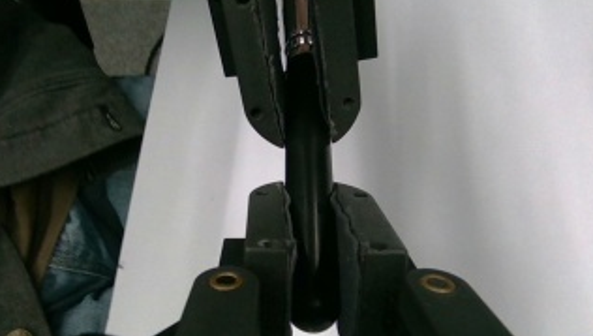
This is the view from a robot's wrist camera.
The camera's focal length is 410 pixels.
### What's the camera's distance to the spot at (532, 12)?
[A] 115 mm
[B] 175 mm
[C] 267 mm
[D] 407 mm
[C] 267 mm

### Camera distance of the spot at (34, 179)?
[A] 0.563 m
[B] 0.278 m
[B] 0.278 m

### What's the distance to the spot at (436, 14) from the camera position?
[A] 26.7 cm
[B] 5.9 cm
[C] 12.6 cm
[A] 26.7 cm

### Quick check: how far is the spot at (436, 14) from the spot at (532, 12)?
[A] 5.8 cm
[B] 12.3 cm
[A] 5.8 cm

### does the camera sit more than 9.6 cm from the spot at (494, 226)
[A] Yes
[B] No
[A] Yes

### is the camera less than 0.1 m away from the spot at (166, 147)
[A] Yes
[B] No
[B] No

